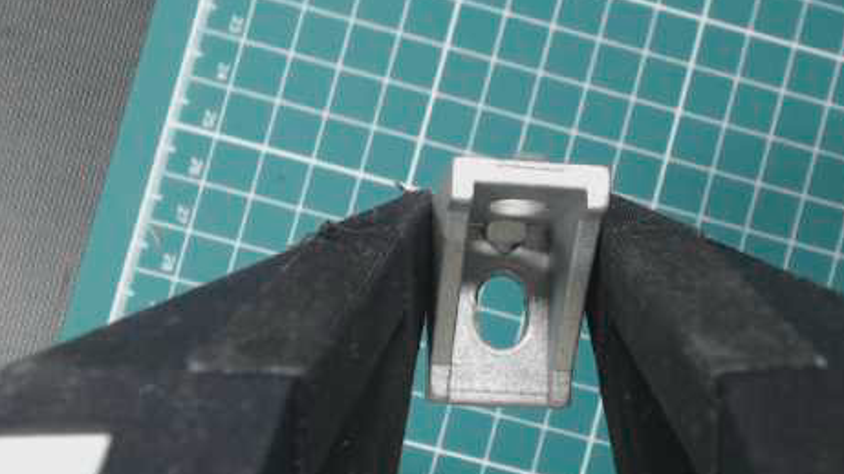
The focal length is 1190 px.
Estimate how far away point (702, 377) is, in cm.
8.3
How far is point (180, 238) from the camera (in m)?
0.231
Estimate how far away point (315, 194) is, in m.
0.233
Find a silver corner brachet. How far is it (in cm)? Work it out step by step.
Position in the image: (487, 224)
Edges: (438, 278), (586, 288)
Apparent size = √((586 - 438)² + (288 - 278)²) = 148 px
Real size ≈ 1.8 cm
Distance from the camera = focal length × real size / apparent size = 1190 × 1.8 / 148 = 14.5 cm
